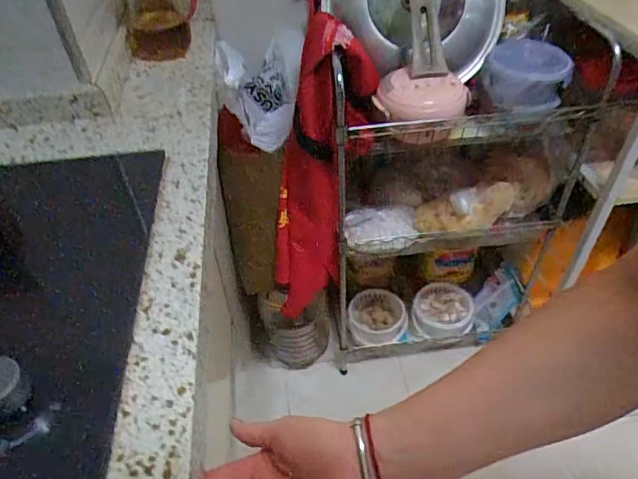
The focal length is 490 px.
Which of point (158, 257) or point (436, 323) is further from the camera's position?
point (436, 323)

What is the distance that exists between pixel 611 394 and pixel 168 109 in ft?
2.036

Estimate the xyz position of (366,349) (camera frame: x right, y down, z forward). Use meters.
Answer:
(0.119, 0.273, 1.220)

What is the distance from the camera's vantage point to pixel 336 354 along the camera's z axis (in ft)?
4.066

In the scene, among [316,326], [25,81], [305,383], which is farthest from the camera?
[305,383]

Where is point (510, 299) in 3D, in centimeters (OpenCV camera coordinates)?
(48.0, 15.1, 122.8)

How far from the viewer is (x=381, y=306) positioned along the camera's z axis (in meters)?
1.286

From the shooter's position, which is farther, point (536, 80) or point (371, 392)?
point (371, 392)

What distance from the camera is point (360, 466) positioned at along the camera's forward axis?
1.114 ft

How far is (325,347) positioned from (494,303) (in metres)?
0.440

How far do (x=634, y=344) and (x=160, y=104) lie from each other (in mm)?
637

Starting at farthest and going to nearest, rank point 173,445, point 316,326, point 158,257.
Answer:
point 316,326, point 158,257, point 173,445

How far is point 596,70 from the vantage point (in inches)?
31.05

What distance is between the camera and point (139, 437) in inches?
13.98

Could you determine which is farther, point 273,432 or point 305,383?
point 305,383

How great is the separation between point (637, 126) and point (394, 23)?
1.489ft

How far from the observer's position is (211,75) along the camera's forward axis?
0.768 metres

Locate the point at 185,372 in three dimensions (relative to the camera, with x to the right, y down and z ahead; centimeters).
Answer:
(-10.7, 10.6, 39.2)

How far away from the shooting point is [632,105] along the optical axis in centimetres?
82.6

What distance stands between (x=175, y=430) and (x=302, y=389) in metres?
0.929

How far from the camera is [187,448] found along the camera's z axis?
34.8 cm

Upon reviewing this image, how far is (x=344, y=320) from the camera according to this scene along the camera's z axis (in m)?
1.154

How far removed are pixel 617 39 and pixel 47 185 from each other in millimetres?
852
